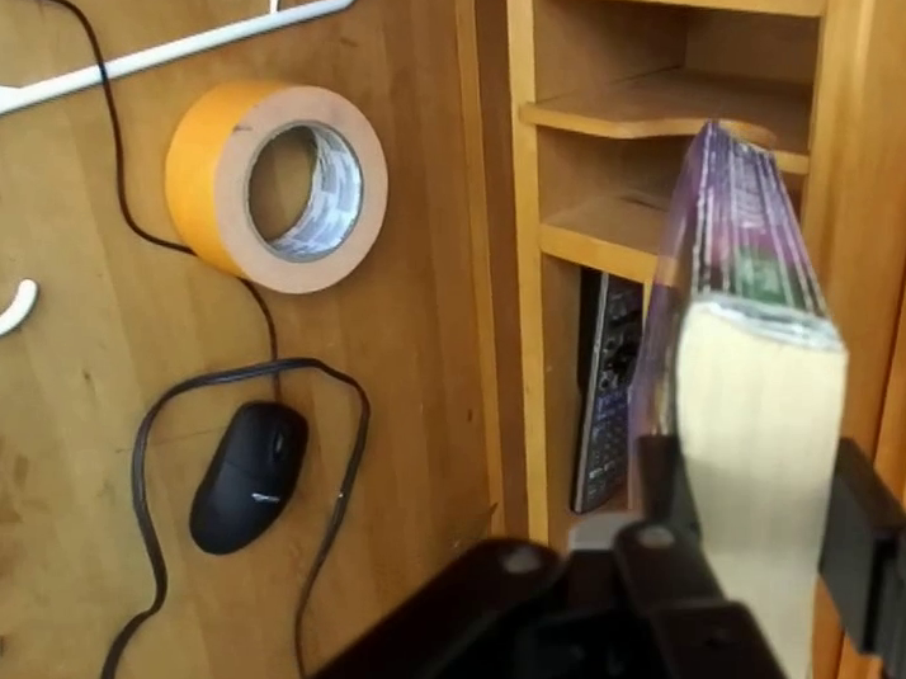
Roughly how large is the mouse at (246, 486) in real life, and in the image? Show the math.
Physical size ~ 10.5 cm
Edge pixels: (215, 553), (285, 406)
Size in pixels = sqrt((285 - 215)**2 + (553 - 406)**2) = 163 px
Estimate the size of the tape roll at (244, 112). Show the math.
Physical size ~ 12.5 cm
Edge pixels: (165, 170), (385, 202)
Size in pixels = sqrt((385 - 165)**2 + (202 - 170)**2) = 222 px
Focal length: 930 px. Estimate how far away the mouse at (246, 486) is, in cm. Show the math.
Distance from the camera = focal length * physical size / size in pixels = 930 * 10.5 / 163 = 59.9 cm
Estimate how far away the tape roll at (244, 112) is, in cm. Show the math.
Distance from the camera = focal length * physical size / size in pixels = 930 * 12.5 / 222 = 52.4 cm
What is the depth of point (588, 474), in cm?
61.9
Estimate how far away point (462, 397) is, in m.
0.764
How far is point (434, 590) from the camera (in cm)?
11.4
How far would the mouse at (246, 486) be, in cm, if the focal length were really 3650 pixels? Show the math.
Distance from the camera = focal length * physical size / size in pixels = 3650 * 10.5 / 163 = 235.1 cm
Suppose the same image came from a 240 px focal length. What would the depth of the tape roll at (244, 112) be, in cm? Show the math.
Distance from the camera = focal length * physical size / size in pixels = 240 * 12.5 / 222 = 13.5 cm
